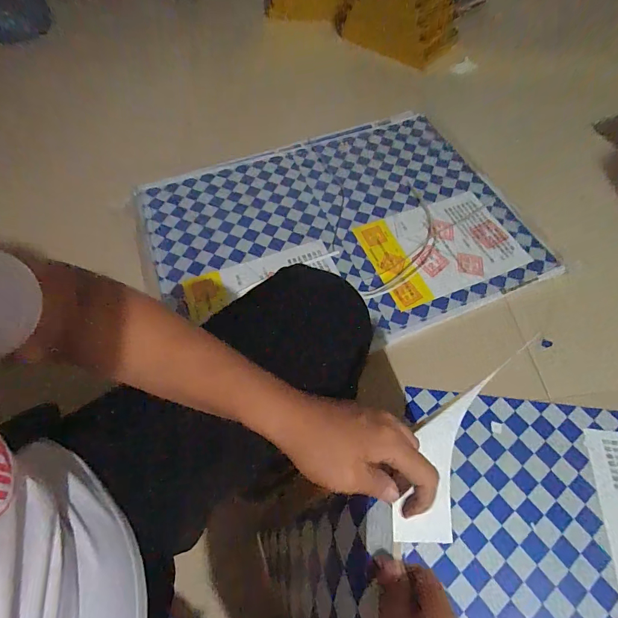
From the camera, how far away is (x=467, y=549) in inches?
25.38

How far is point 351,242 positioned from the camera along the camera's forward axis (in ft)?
3.18

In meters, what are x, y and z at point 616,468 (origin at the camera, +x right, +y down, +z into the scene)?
(0.586, 0.304, 0.711)

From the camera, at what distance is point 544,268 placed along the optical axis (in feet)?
2.95

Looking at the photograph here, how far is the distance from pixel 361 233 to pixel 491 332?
15.60 inches

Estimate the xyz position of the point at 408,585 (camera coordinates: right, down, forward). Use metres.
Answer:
(0.071, 0.197, 0.266)

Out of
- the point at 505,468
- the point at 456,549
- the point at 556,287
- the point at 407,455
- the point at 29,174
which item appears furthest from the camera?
the point at 29,174

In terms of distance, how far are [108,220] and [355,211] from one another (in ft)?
2.22

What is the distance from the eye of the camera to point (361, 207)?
1.02 meters

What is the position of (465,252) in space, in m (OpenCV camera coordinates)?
(0.391, -0.141, 0.935)

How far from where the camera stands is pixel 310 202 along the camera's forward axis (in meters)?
1.04

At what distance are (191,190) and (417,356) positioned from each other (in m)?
0.76

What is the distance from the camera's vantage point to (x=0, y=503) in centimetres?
19.1

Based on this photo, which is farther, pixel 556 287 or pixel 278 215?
pixel 278 215

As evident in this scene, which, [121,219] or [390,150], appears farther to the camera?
[390,150]

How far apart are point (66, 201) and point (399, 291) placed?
909 millimetres

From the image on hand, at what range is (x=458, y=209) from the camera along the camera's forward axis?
1.01 meters

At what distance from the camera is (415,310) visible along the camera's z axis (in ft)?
2.83

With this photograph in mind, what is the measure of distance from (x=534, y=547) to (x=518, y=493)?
0.08 meters

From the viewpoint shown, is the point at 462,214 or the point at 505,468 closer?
the point at 505,468

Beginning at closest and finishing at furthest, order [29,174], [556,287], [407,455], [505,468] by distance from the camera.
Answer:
[407,455], [505,468], [556,287], [29,174]

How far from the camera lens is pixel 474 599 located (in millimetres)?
611

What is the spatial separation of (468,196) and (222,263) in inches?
27.47
